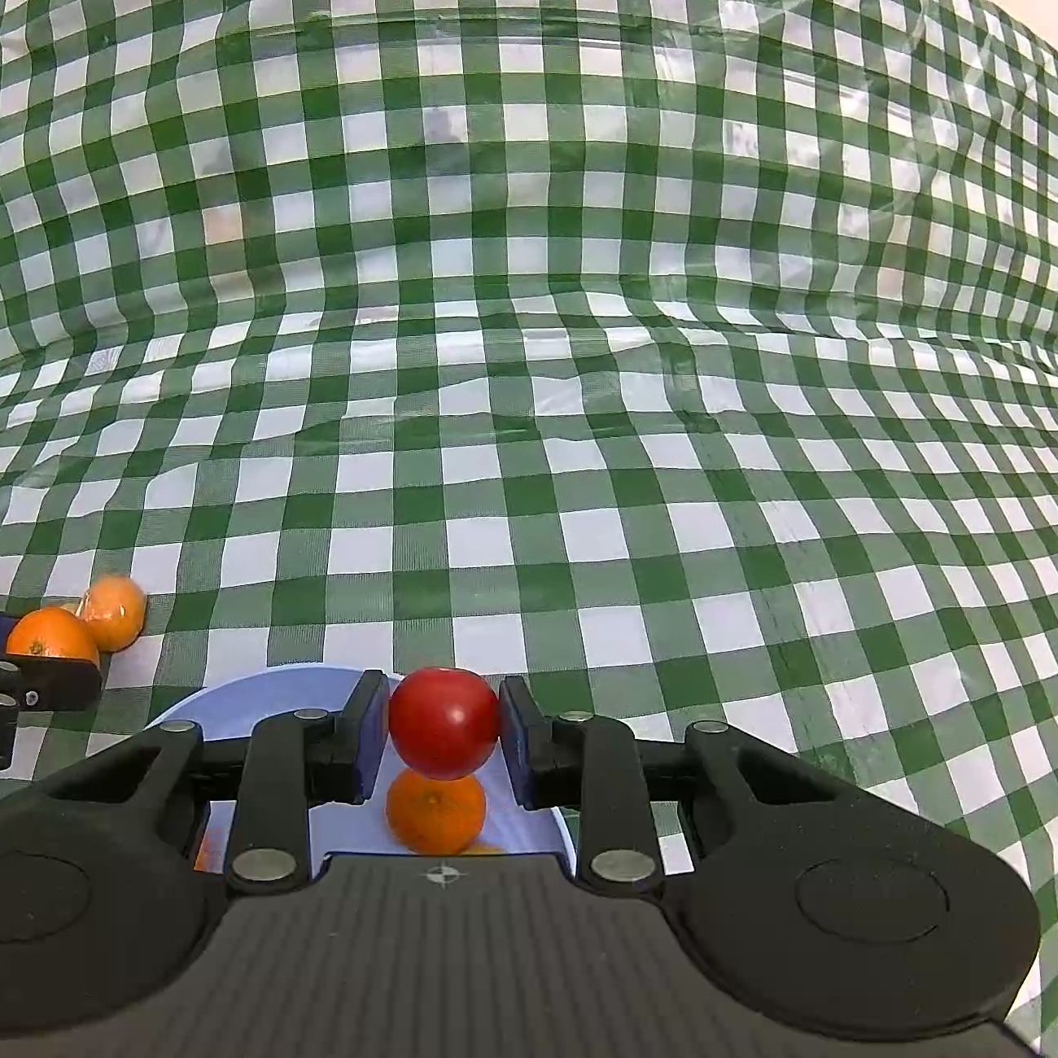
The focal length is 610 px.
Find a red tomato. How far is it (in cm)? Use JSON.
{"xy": [443, 718], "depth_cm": 13.3}
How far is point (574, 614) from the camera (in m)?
0.291
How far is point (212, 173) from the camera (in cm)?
39.2
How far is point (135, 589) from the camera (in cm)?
29.3
